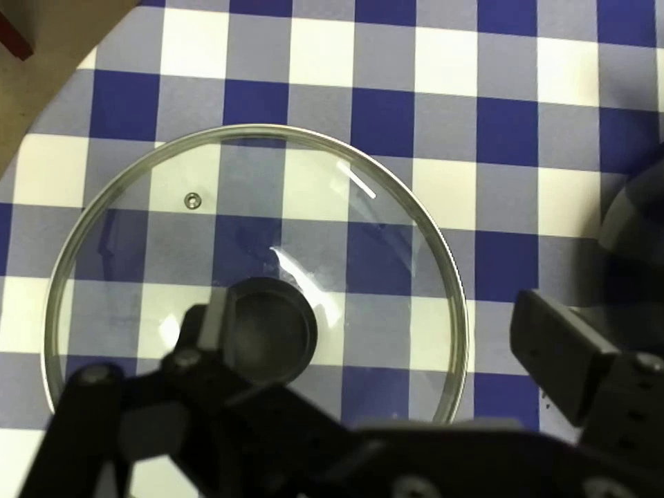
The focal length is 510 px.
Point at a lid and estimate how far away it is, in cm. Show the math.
Location: (255, 201)
Edge pixels: (59, 258), (461, 286)
Size in the image = √((461 − 59)² + (286 − 258)²) = 403 px
Physical size ≈ 23.8 cm
Distance from the camera = focal length × physical size / size in the image = 510 × 23.8 / 403 = 30.1 cm
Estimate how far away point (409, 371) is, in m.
0.303
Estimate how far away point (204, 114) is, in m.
0.314
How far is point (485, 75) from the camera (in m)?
0.326
